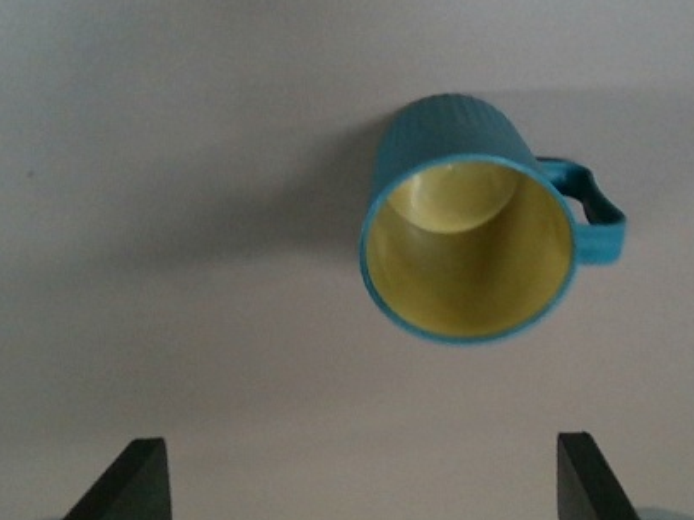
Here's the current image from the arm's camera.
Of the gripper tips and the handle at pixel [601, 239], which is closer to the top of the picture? the handle at pixel [601, 239]
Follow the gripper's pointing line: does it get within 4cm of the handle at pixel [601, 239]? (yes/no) no
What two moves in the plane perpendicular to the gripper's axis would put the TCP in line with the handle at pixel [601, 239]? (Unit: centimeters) 9.0cm to the right, 3.3cm up
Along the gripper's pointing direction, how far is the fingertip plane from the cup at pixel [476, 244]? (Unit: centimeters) 17.3cm
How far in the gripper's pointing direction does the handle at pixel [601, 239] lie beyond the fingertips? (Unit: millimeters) 109mm
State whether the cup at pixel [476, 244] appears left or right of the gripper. right
